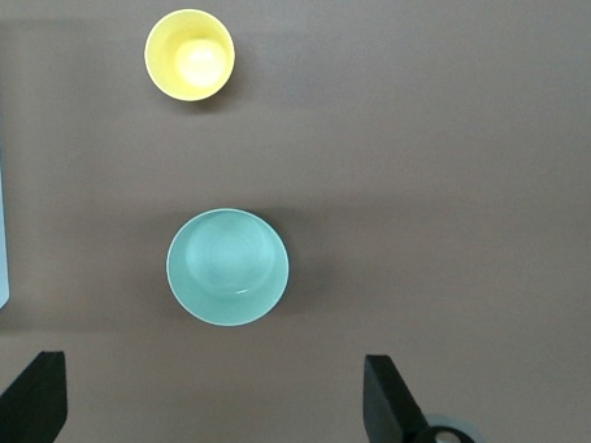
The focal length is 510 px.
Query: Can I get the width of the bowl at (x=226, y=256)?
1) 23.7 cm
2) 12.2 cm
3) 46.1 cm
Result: 2
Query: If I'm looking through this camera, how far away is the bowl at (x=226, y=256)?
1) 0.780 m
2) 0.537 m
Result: 2
